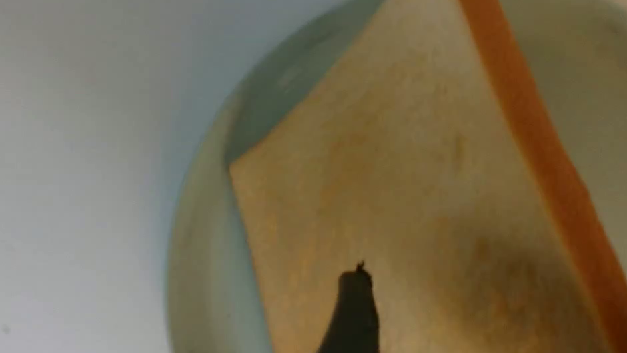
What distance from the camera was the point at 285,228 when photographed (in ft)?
0.682

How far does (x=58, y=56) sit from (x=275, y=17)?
12.0cm

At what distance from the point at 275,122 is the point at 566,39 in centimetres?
10.8

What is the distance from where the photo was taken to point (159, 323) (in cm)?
24.8

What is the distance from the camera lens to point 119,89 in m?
0.282

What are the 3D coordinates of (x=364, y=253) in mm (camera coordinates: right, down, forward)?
(14, 22, 171)

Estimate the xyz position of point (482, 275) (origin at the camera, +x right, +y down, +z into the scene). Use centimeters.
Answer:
(3.7, 2.2, 13.5)

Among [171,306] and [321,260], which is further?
[171,306]

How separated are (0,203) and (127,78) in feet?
0.294

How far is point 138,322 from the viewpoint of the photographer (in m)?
0.251

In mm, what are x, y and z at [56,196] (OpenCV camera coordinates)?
(-121, 9, 281)

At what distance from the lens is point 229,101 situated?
246 mm

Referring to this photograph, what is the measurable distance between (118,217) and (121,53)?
0.081m

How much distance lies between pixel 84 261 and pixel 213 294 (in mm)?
74

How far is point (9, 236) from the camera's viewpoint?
0.939 feet

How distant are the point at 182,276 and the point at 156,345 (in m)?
0.037

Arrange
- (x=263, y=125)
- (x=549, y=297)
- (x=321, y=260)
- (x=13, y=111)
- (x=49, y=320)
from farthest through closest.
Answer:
(x=13, y=111)
(x=49, y=320)
(x=263, y=125)
(x=321, y=260)
(x=549, y=297)

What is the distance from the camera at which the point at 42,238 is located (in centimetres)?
27.9

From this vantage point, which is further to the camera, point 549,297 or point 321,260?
point 321,260

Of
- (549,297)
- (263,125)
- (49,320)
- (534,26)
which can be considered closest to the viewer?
(549,297)

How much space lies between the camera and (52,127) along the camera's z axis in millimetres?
292

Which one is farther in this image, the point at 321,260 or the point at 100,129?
the point at 100,129

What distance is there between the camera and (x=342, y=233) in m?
0.181
